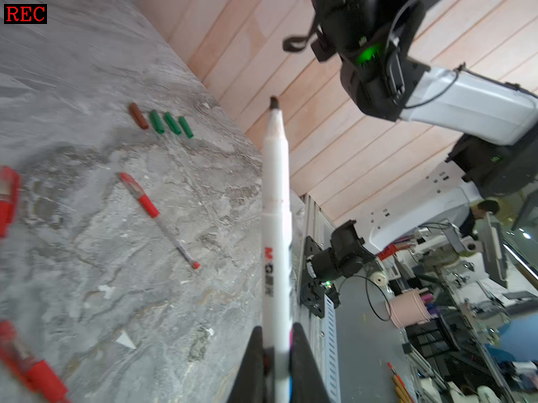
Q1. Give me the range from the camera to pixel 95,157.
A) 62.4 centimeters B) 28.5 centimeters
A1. B

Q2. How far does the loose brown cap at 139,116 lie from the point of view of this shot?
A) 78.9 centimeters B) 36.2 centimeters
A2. B

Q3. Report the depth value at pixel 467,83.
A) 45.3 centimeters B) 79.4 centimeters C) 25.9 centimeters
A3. C

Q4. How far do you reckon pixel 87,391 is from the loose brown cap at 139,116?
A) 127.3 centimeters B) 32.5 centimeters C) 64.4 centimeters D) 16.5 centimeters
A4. B

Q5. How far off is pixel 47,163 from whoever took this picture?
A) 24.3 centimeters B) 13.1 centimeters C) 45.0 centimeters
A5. A

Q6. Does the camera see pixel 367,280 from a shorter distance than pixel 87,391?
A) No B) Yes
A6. A

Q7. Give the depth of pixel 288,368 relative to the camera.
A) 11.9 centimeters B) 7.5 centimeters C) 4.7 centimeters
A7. B

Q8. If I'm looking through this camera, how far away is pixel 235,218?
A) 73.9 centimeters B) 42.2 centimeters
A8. B

